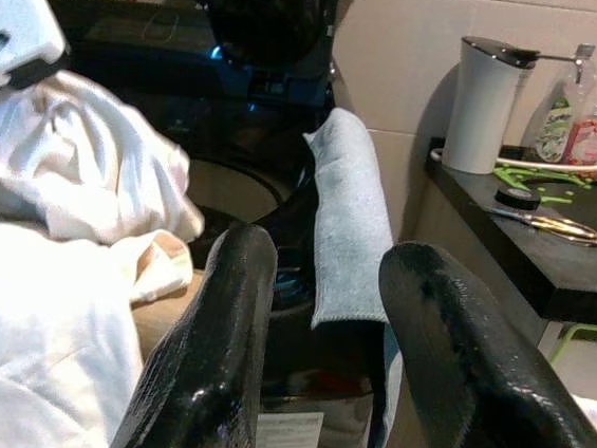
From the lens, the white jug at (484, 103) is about 779 mm away.
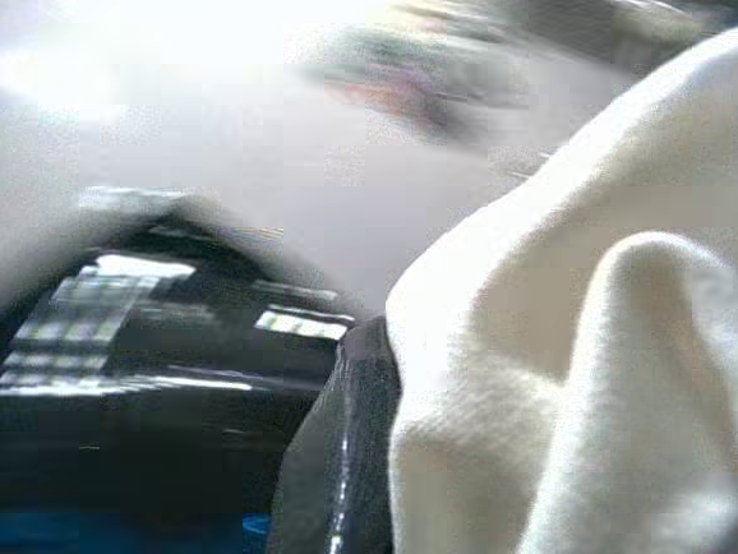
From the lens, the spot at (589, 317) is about 60 mm away.
